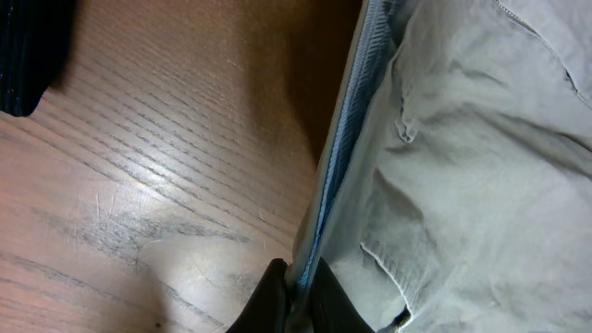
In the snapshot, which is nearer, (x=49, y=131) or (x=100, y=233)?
(x=49, y=131)

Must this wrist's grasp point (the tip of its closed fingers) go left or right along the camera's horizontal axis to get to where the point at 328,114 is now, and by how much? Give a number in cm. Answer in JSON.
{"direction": "right", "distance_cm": 2.0}

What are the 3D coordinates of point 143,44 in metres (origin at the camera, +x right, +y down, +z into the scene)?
(-0.082, -0.065, 0.157)

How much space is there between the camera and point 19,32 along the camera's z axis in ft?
0.383

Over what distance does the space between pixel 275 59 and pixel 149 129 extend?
0.083m

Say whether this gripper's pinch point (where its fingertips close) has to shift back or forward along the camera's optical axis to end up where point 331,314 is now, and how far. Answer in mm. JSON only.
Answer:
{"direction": "back", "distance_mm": 33}

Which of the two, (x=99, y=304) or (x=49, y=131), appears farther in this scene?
(x=99, y=304)

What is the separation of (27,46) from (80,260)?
128 millimetres

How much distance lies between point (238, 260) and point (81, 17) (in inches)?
6.53

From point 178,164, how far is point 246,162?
4.0 centimetres

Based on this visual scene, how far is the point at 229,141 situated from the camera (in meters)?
0.183

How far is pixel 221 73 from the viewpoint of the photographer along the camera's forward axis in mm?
170

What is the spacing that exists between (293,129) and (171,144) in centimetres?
7.3

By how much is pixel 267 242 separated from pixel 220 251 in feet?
0.106

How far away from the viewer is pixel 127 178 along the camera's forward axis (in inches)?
6.95

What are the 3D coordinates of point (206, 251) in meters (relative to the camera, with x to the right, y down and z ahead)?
(-0.062, 0.056, 0.201)

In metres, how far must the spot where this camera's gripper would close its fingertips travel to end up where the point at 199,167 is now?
0.111

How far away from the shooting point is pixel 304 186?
202mm

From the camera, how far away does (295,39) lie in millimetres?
173

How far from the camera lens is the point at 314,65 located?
17.9 cm

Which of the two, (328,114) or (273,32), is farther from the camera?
(328,114)

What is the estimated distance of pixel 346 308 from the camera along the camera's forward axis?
66 mm

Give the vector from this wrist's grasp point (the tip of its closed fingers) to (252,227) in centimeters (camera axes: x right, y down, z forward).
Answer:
(-3.0, 0.7, 10.8)

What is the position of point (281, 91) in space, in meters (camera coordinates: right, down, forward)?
(-0.010, -0.045, 0.180)

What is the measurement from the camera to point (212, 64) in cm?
16.7
